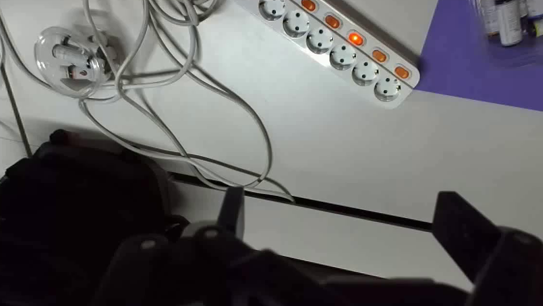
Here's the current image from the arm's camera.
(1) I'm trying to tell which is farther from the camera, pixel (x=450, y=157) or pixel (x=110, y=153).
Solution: pixel (x=110, y=153)
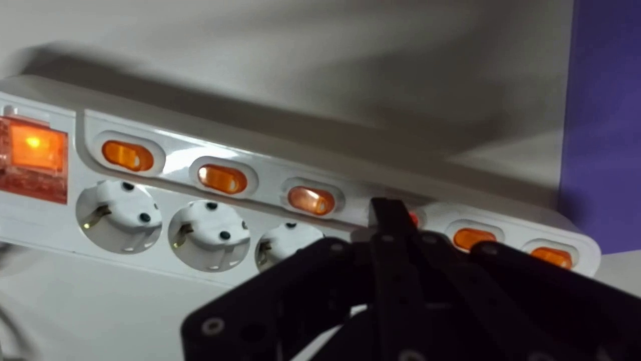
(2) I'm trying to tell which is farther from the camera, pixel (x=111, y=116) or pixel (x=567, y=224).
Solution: pixel (x=567, y=224)
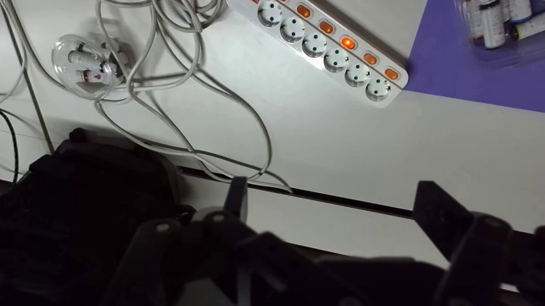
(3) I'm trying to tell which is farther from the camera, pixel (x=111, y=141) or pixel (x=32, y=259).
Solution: pixel (x=111, y=141)
